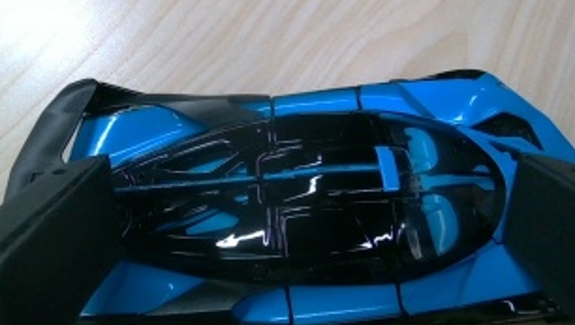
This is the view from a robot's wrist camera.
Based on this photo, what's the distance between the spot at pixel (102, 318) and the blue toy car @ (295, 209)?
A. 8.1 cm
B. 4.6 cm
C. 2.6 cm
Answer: B
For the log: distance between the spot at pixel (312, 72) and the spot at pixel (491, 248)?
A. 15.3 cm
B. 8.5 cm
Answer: B
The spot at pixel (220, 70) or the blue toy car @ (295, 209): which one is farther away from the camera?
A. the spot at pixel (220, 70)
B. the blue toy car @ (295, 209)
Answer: A
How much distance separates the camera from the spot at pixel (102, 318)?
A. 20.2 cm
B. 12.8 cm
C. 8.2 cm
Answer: C
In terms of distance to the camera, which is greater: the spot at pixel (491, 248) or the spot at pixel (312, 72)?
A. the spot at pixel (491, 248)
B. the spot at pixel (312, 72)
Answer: B
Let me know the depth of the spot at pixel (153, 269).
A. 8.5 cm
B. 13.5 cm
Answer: A
